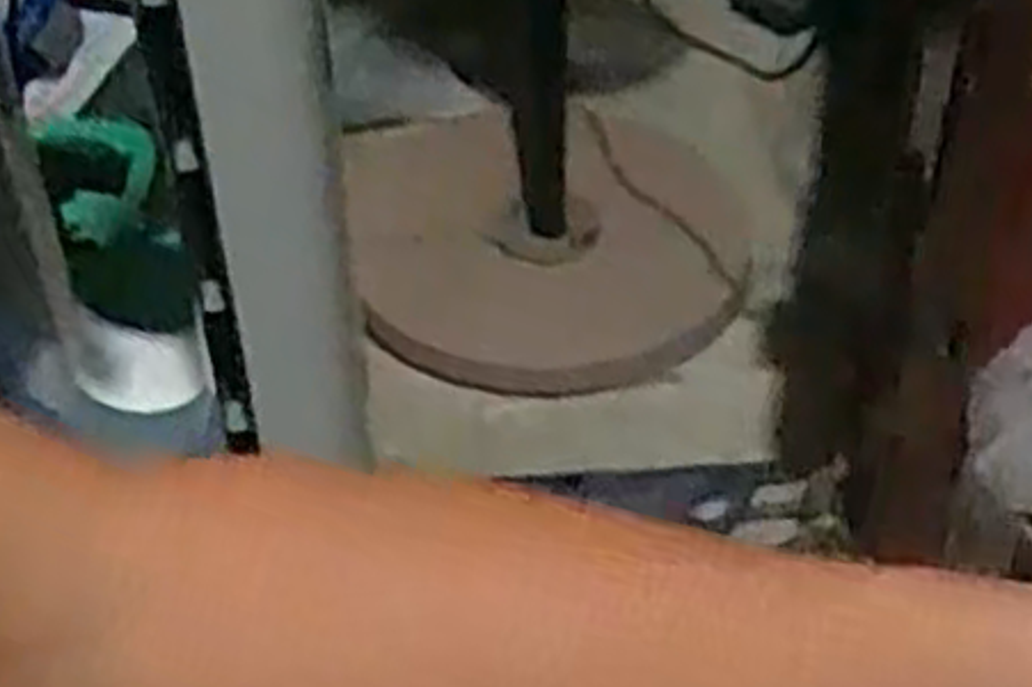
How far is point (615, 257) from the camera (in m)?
1.570
